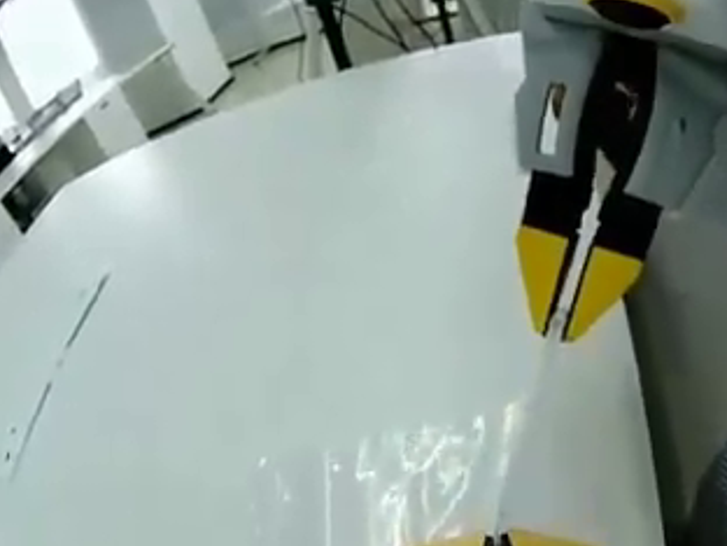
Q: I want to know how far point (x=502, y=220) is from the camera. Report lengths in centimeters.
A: about 36.8 cm
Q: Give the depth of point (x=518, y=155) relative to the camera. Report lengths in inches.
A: about 6.9 in
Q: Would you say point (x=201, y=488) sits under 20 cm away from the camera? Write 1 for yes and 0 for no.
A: 0
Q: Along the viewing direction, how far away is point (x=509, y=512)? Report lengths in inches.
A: about 8.3 in
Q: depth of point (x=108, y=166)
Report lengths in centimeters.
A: about 101.0 cm
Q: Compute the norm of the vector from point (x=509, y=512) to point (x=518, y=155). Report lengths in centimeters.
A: about 16.4 cm
